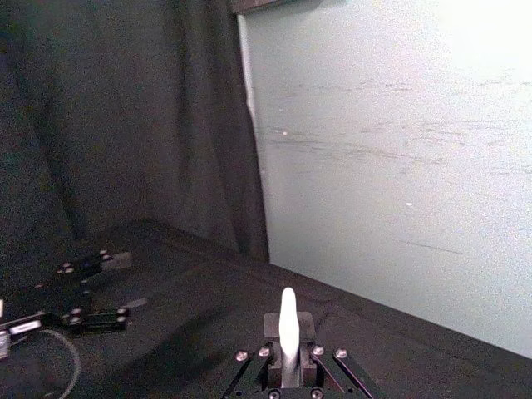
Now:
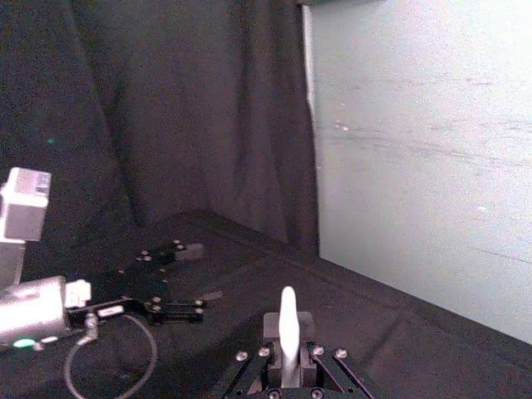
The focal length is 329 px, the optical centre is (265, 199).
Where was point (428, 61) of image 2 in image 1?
[354, 68]
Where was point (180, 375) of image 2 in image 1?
[109, 386]
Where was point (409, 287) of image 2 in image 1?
[352, 282]
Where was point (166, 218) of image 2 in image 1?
[107, 228]
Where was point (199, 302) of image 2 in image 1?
[122, 311]
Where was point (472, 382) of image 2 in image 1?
[387, 364]
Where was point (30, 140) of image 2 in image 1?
out of view
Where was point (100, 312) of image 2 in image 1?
[13, 329]
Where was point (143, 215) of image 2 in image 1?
[81, 227]
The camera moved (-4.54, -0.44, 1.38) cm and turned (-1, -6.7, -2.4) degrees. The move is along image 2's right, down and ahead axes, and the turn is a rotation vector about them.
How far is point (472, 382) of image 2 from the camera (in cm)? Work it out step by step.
Match in image 1: (387, 364)
Lens distortion: small
Without the rotation = (387, 364) rotated by (1, 6.7, 2.4) degrees = (424, 371)
Disparity in x = 424 - 472 = -48 px
Pixels from centre = 424 - 265 = 159 px
Depth = (focal length * move right - pixels from centre * move ahead) / disparity = (329 * (-4.54) - 159 * 1.38) / (-48) = (-1493.66 - 219.42) / (-48) = -1713.08 / (-48) = 35.7 cm
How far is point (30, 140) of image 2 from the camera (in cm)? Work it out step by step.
Match in image 1: out of view, so can't triangulate
Depth by eye ~ 63.3 cm
